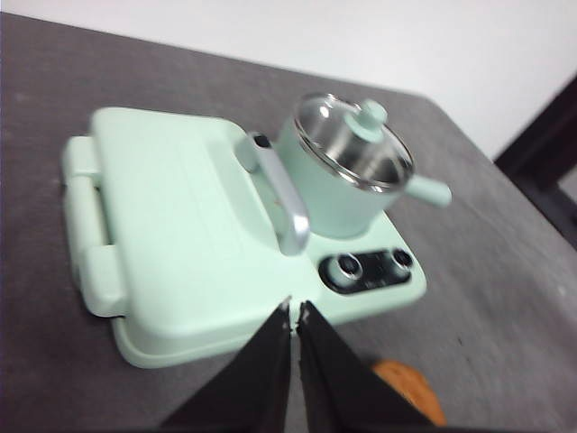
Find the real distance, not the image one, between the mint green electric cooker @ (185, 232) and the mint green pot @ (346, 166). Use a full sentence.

Between the mint green electric cooker @ (185, 232) and the mint green pot @ (346, 166), the distance is 196 mm.

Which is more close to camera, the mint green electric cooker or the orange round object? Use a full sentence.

In the depth comparison of the mint green electric cooker and the orange round object, the closer one is the mint green electric cooker.

